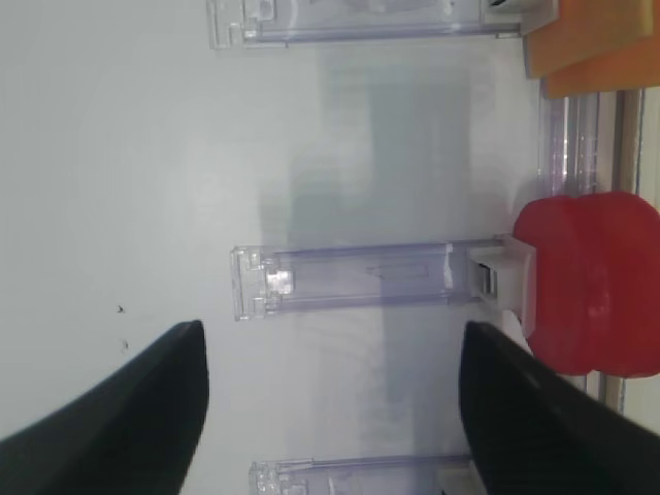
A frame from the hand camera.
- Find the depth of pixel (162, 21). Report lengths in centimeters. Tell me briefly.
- I'd estimate 24.6 centimetres.
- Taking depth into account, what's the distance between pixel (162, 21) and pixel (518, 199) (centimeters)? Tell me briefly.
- 20.0 centimetres or so.
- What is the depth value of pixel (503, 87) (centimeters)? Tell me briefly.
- About 25.6 centimetres.
